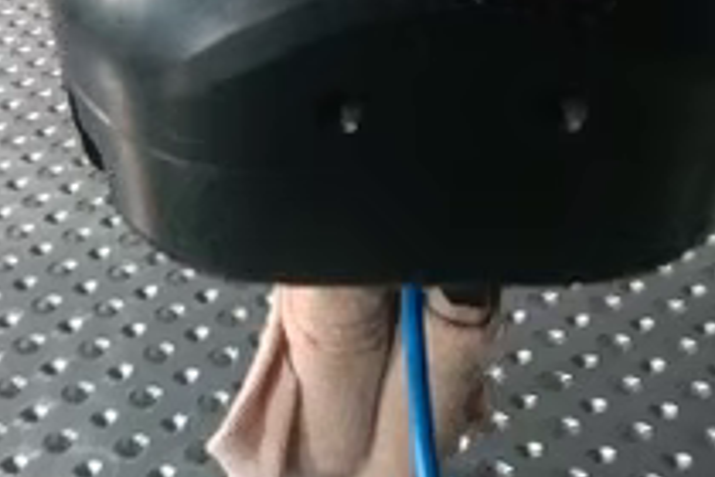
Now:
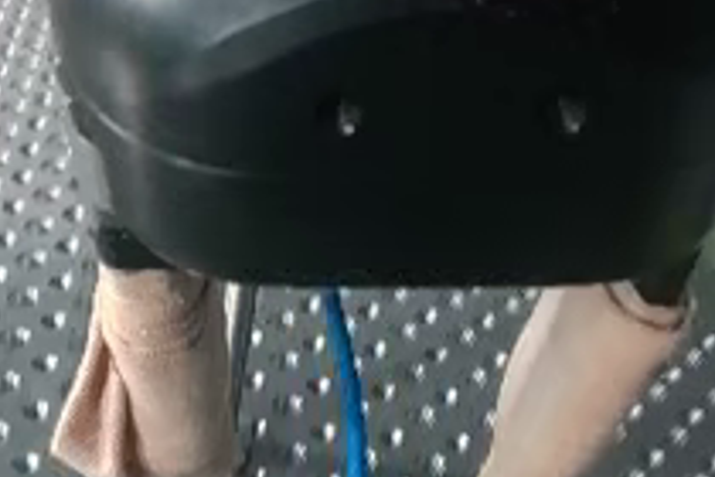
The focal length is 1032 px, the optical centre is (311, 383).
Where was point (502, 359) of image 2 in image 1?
[660, 365]
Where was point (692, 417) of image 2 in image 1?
out of view
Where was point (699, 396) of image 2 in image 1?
out of view
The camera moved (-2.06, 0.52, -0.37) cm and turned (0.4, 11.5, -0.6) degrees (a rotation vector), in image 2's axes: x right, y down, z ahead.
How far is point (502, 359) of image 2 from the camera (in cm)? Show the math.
In image 1: (660, 365)
Lens distortion: small
With the camera's turn undone = (660, 365) rotated by (-0.4, -11.5, 0.6) degrees = (441, 375)
Parallax in x = 441 - 502 = -61 px
Pixels from centre = 441 - 311 = 130 px
Depth = (focal length * move right - pixels from centre * move ahead) / parallax = (1032 * (-2.06) - 130 * (-0.37)) / (-61) = (-2125.92 - (-48.1)) / (-61) = -2077.82 / (-61) = 34.1 cm
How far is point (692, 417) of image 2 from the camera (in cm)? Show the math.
In image 1: out of view, so can't triangulate
Depth by eye ≈ 32.8 cm
